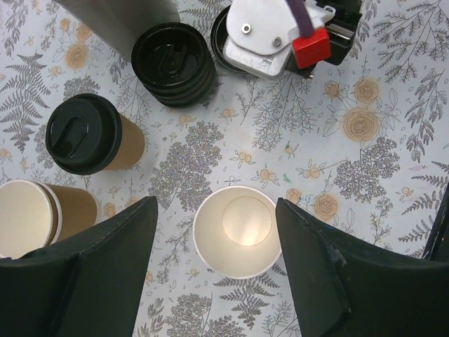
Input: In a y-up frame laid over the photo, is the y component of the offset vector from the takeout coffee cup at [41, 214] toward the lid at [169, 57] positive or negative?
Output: positive
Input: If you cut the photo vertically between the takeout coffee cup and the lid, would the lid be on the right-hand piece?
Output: yes
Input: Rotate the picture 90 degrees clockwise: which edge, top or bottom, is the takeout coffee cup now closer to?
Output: top
